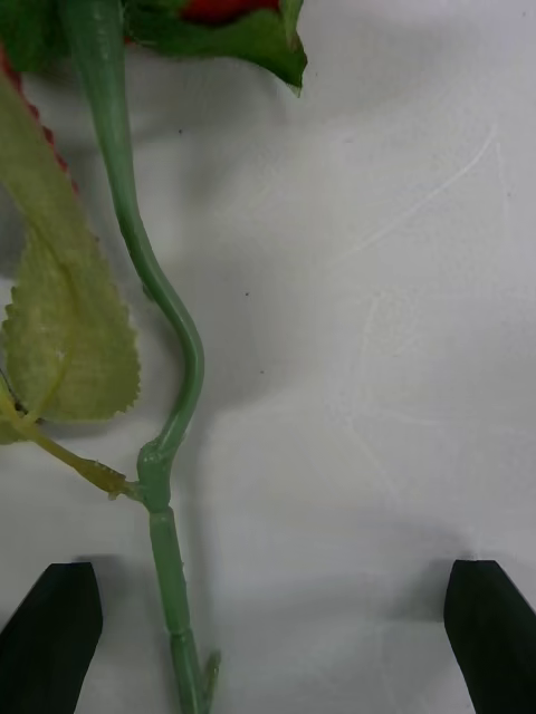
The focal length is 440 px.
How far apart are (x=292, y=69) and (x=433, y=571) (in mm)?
111

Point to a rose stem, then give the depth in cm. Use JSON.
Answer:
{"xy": [193, 363], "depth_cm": 9.2}

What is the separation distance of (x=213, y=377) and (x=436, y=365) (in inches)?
1.89

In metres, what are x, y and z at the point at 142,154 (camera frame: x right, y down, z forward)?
(-0.025, -0.043, 0.091)

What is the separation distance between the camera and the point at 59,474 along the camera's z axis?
9.9 cm

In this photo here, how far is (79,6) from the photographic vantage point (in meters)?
0.07

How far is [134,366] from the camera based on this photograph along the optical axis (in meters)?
0.07

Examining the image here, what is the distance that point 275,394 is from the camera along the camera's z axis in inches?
3.77

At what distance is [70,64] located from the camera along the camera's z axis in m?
0.09

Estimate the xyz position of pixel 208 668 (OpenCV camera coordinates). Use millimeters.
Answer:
(-13, 74, 103)

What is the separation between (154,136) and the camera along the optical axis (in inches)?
3.55

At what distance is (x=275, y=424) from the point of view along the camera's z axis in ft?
0.32

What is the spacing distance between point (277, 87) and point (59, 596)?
0.11 m

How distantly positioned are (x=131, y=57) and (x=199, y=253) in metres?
0.04

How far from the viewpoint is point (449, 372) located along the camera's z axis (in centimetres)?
9.4
